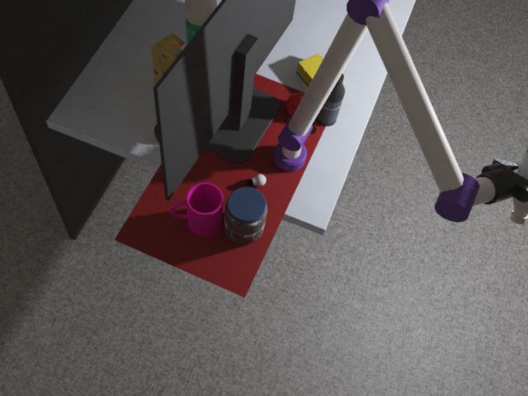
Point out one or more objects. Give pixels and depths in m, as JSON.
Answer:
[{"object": "jar", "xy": [245, 215], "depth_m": 1.308}, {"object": "bulb", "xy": [256, 181], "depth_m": 1.454}]

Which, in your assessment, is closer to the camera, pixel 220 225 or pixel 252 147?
pixel 220 225

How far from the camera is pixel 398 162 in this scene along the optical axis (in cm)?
239.2

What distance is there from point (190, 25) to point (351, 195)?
101.9 centimetres

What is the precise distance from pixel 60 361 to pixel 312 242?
902mm

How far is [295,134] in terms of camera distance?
1.386m

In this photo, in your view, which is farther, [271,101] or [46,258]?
[46,258]

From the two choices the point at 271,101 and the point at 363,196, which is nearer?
the point at 271,101

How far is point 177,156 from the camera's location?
4.171 ft

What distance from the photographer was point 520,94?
2605 mm

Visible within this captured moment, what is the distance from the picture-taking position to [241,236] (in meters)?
1.360

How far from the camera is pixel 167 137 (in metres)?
1.168

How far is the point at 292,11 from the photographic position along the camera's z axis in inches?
62.64

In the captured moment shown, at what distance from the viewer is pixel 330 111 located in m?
1.518

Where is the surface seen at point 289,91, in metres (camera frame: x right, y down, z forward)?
(0.066, -0.273, 1.617)

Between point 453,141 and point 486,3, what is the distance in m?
0.804

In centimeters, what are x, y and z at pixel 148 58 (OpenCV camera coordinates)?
(-29.9, -35.8, 162.9)

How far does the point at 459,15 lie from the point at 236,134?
170.5cm
